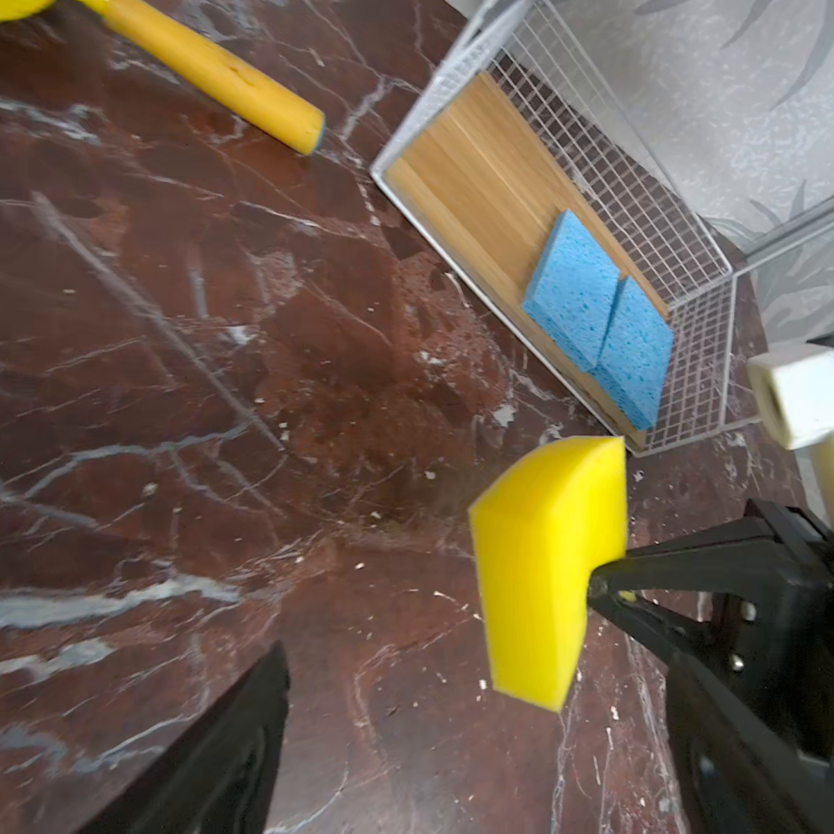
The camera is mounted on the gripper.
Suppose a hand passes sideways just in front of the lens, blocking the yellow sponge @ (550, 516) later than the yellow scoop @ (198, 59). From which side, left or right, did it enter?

Left.

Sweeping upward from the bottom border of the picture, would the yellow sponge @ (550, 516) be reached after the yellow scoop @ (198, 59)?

No.

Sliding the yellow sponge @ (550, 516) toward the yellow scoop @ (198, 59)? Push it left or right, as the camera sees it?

Left.

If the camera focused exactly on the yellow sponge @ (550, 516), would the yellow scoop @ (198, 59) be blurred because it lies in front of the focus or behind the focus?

Behind the focus.

